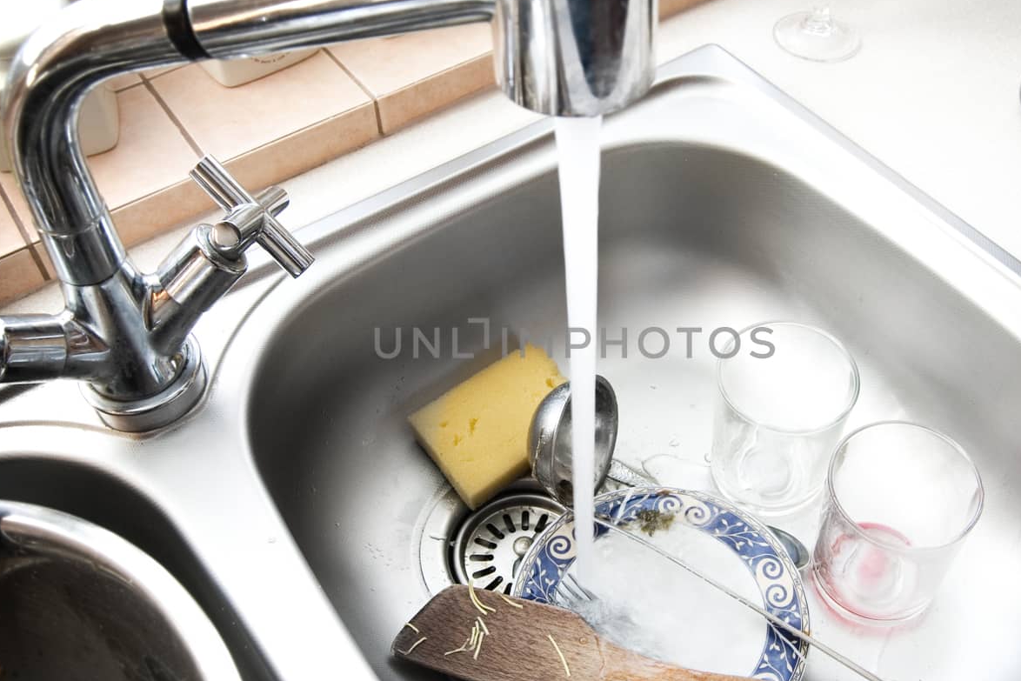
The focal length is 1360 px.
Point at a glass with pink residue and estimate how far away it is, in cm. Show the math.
Pixel: (893, 520)
Edges: (857, 620), (926, 429)
Size in the image = sqrt((926 - 857)^2 + (620 - 429)^2) = 203 px
True size ≈ 10.9 cm
Distance from the camera = focal length * true size / size in the image = 1360 * 10.9 / 203 = 73.0 cm
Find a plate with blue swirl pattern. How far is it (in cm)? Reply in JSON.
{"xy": [672, 610], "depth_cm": 72.2}
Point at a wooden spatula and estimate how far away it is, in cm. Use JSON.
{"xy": [610, 669], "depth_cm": 67.4}
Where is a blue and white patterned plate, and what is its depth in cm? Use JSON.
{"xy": [724, 534], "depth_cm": 73.9}
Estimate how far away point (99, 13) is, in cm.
52.3
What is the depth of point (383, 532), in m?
0.767
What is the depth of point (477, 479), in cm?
76.4
